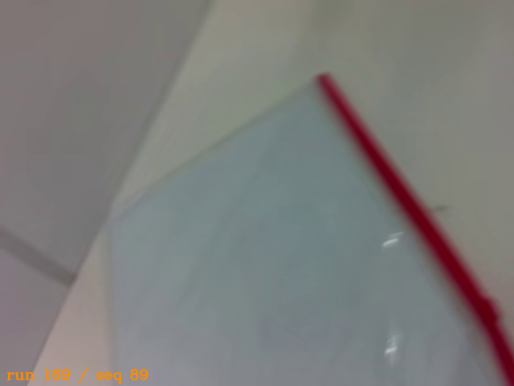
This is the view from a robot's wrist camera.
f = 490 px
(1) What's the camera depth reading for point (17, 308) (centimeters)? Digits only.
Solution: 37.6
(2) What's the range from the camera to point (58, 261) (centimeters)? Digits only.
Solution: 39.8
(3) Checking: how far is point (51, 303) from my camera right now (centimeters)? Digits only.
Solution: 39.5
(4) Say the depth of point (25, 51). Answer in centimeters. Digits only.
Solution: 36.9
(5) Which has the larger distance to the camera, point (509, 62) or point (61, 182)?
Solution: point (61, 182)
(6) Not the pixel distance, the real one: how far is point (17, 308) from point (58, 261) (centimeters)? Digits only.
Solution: 4.5
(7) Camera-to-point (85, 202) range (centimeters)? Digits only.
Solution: 41.8
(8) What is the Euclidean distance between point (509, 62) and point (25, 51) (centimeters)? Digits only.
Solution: 32.7
